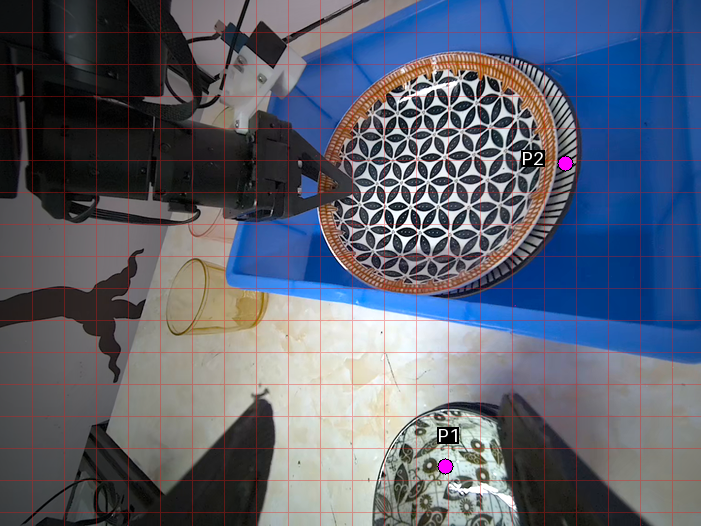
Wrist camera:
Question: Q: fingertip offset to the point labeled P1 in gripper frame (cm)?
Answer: 4.1 to the right, 13.1 down and 5.5 forward

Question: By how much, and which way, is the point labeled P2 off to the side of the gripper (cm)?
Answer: 12.3 to the right

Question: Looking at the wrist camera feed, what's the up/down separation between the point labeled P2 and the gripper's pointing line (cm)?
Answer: 3.4 up

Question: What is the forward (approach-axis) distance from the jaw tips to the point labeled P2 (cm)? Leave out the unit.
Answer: 14.2

